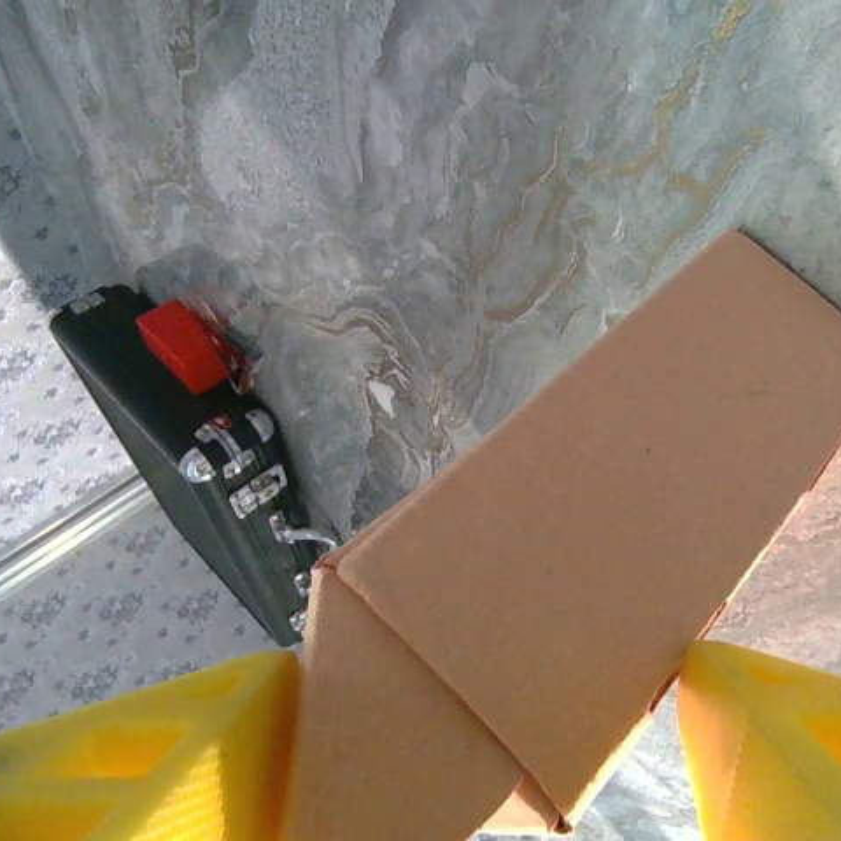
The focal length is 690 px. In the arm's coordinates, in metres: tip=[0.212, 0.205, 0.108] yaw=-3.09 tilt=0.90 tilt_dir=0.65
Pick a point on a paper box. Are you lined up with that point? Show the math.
Paper box: pixel (589, 561)
Going straight down, the gripper lands at: (831, 337)
Error right in the picture ≈ -0.001 m
Error up in the picture ≈ 0.009 m (measured in the arm's xy plane; from this camera angle, the point appears below the landing spot)
Picture right, in the arm's axes = (cos(yaw), sin(yaw)) = (cos(-3.09), sin(-3.09)) = (-0.999, -0.052)
Picture up, in the arm's axes = (-sin(yaw), cos(yaw)) = (0.052, -0.999)
Move = error right × picture right + error up × picture up = -0.001 × (-0.999, -0.052) + 0.009 × (0.052, -0.999) = (0.001, -0.009) m
Target = tip + move = (0.212, 0.205) + (0.001, -0.009) = (0.213, 0.196) m
Length of the move = √(0.001² + (-0.009)²) = 0.009 m
Lined up (within 0.02 m)? 0.009 < 0.02, so yes
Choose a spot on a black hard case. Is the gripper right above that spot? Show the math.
Black hard case: pixel (186, 473)
Going straight down, the gripper lands at: (831, 337)
Error right in the picture ≈ -0.279 m
Error up in the picture ≈ -0.250 m
Picture right, in the arm's axes = (cos(yaw), sin(yaw)) = (cos(-3.09), sin(-3.09)) = (-0.999, -0.052)
Picture up, in the arm's axes = (-sin(yaw), cos(yaw)) = (0.052, -0.999)
Move = error right × picture right + error up × picture up = -0.279 × (-0.999, -0.052) + (-0.250) × (0.052, -0.999) = (0.266, 0.264) m
Target = tip + move = (0.212, 0.205) + (0.266, 0.264) = (0.478, 0.469) m
Length of the move = √(0.266² + 0.264²) = 0.375 m
Lined up (within 0.02 m)? 0.375 ≥ 0.02, so no
